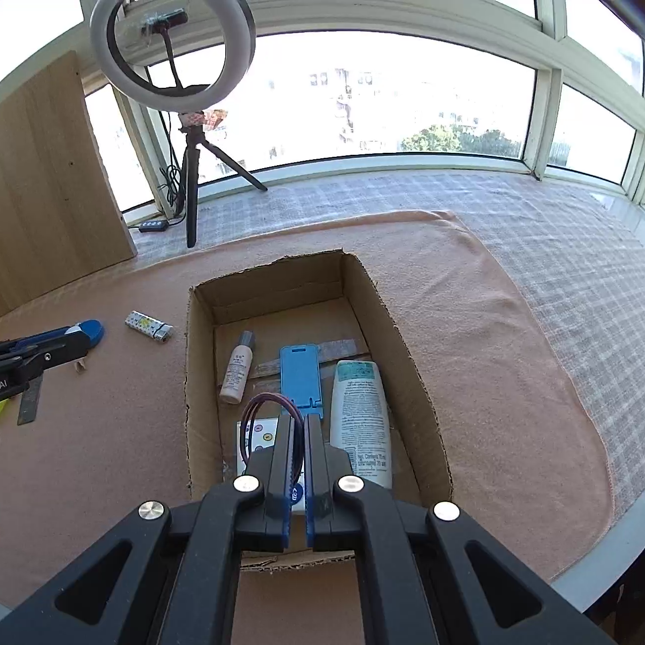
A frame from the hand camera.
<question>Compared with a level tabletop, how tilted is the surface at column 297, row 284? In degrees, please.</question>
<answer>Roughly 80°</answer>
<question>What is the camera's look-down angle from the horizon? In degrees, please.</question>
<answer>Roughly 51°</answer>
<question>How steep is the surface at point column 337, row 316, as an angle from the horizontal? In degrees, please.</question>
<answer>Roughly 3°</answer>
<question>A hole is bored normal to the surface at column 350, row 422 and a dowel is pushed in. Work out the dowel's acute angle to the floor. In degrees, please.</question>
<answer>Roughly 79°</answer>
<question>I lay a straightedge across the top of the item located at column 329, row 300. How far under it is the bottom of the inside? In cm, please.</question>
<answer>Roughly 6 cm</answer>
